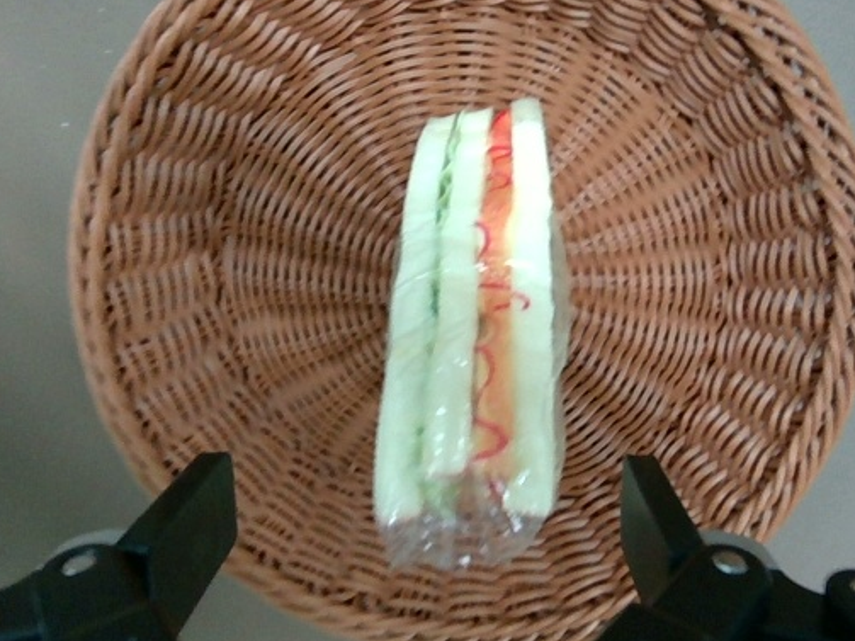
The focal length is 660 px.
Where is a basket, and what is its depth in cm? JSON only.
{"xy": [240, 177], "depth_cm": 28.1}
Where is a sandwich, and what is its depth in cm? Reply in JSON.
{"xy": [469, 313], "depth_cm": 19.5}
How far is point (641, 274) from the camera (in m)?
0.271
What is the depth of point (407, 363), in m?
0.190
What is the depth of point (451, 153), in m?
0.235
